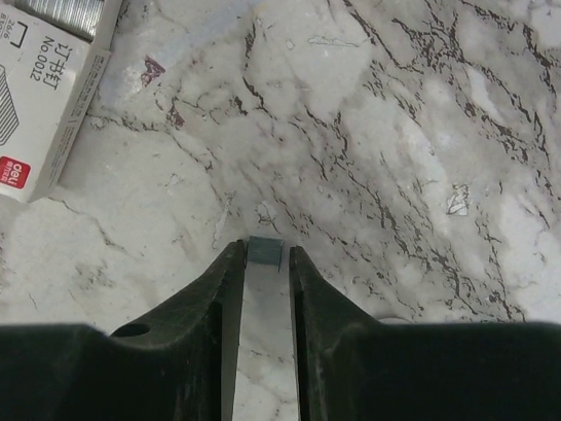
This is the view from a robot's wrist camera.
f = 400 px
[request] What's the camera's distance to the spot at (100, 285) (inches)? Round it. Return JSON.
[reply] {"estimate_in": 6}
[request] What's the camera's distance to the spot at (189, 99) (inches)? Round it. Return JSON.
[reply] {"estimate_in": 5}
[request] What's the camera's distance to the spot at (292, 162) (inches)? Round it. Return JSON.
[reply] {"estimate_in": 6}
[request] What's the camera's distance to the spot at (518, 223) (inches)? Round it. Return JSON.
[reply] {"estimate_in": 6}
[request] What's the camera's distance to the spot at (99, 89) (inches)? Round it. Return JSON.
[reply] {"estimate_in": 5}
